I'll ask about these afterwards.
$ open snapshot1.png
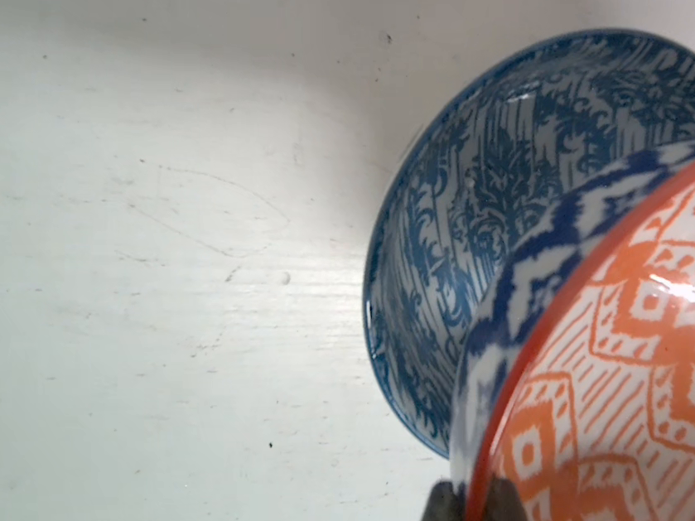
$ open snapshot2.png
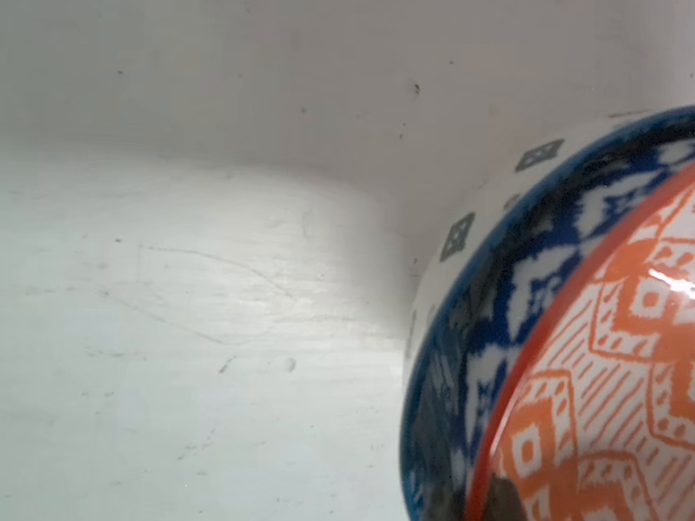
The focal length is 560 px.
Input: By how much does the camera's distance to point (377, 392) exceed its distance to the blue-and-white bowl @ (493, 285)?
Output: 3 inches.
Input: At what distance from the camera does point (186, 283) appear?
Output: 6 inches.
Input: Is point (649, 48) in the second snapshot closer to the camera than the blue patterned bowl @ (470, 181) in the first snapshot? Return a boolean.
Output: True
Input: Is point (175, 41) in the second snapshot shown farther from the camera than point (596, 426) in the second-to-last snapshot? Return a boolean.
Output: False
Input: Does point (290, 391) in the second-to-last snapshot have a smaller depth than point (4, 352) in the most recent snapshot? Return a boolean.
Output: False
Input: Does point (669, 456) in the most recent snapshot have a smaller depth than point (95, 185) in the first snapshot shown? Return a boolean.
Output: True
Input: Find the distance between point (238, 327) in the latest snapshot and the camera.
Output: 6 inches.
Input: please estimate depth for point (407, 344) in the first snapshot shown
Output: 6 inches.
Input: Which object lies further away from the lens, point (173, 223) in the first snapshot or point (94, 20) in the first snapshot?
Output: Point (173, 223) in the first snapshot.
